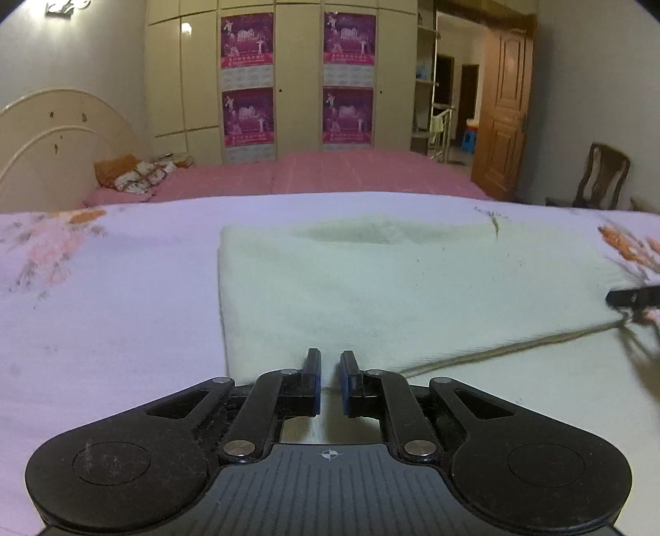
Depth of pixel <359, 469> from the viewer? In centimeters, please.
5.8 cm

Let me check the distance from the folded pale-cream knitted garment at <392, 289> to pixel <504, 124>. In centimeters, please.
312.3 cm

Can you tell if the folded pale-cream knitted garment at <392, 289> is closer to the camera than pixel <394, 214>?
yes

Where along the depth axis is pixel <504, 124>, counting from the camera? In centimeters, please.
234.1 cm

